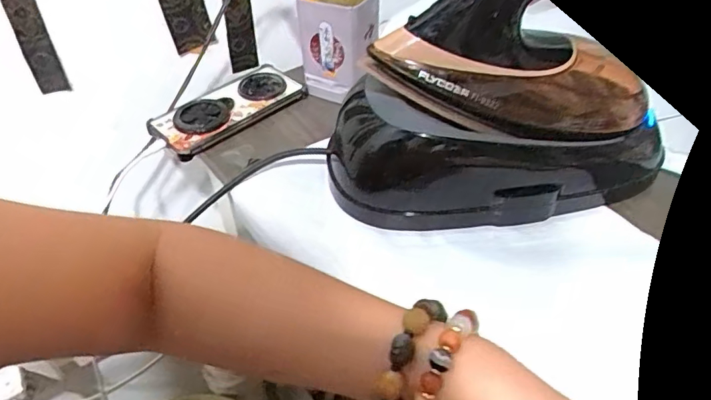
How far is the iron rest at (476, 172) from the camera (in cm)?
45.5
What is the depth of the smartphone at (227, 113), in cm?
58.3
